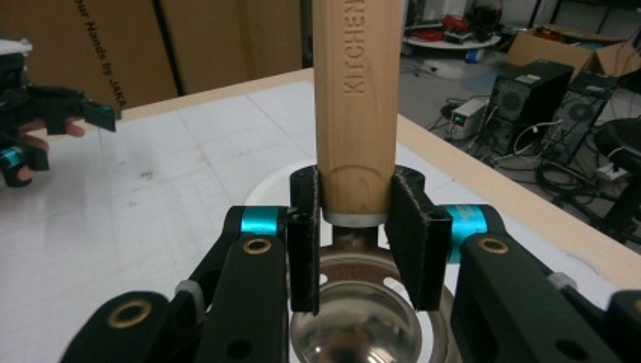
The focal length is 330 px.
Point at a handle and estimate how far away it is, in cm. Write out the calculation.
Pixel: (357, 24)
Edge pixels: (316, 113), (396, 113)
Size in pixels = 396 - 316 = 80 px
Real size ≈ 2.3 cm
Distance = focal length * real size / size in pixels = 330 * 2.3 / 80 = 9.5 cm
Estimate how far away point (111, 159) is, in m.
0.464
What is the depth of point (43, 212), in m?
0.380
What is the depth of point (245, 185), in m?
0.414
